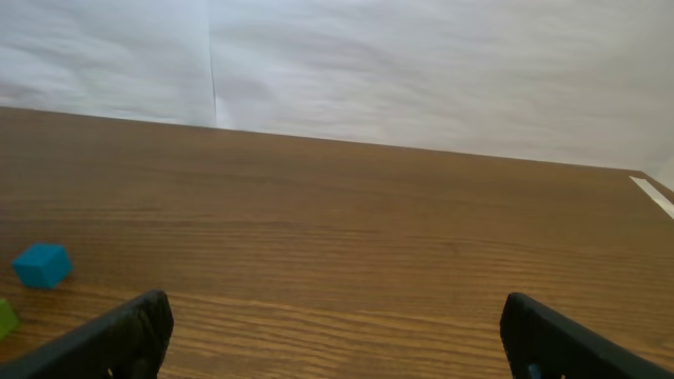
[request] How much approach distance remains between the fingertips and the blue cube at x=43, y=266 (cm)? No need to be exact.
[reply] 15 cm.
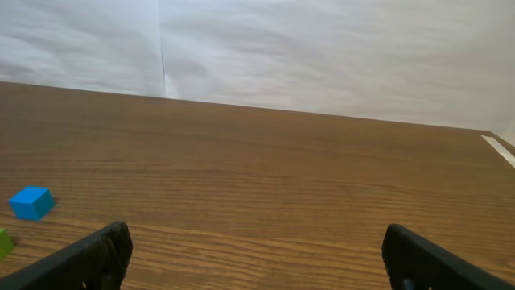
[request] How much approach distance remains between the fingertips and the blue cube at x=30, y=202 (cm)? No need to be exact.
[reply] 15 cm.
